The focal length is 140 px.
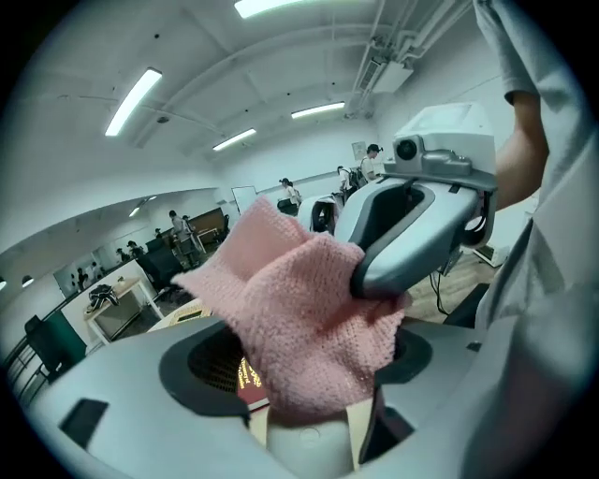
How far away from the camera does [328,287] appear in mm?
71

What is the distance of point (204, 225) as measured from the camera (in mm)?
4604

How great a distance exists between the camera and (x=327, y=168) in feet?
13.26

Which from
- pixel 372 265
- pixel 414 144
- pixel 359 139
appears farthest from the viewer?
pixel 359 139

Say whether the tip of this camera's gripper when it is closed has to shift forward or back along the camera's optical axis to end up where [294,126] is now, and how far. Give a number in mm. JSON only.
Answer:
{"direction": "forward", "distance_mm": 3396}

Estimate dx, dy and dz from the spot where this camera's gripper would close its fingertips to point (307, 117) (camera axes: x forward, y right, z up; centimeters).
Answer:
(305.8, 23.9, 351.9)

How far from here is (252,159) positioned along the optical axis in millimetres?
4037

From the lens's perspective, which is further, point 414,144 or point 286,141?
point 286,141

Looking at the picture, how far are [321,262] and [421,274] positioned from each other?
6.1cm

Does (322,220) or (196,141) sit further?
(196,141)

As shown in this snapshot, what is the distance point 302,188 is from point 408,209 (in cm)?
456.6

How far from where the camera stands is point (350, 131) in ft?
11.50

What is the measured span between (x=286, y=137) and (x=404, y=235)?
486.4 centimetres

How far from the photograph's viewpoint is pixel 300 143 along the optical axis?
12.398 ft

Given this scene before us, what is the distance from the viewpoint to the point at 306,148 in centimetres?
382.8

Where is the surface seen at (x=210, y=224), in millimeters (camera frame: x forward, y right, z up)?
(4600, -3187, 651)

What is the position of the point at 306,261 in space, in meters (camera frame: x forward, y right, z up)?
(0.069, 0.004, -0.010)

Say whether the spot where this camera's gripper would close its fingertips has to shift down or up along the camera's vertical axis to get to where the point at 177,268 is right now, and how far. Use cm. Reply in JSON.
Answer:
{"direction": "down", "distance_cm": 37.3}

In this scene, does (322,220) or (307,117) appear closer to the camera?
(322,220)

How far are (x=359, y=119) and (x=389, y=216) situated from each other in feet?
17.16

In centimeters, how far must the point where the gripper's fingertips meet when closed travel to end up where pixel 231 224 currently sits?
544.0

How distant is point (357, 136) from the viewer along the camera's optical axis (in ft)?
11.61

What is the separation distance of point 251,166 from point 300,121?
80.60 inches

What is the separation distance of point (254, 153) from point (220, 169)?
4.355 feet

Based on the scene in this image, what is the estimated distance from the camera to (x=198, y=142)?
9.563 feet

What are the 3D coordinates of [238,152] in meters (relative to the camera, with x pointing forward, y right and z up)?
(3.932, -1.956, 2.929)

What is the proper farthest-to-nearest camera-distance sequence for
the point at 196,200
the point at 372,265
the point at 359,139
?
1. the point at 196,200
2. the point at 359,139
3. the point at 372,265
